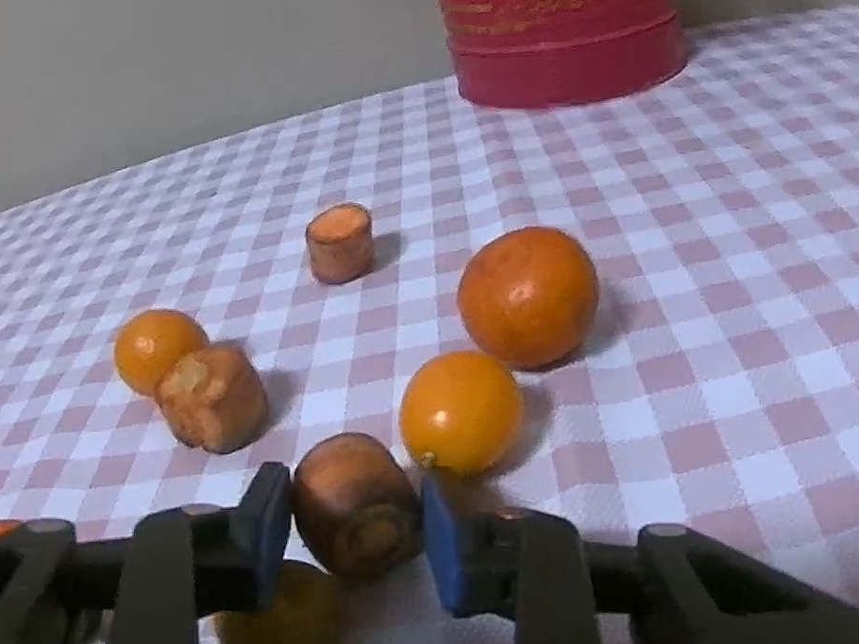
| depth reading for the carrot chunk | 13 centimetres |
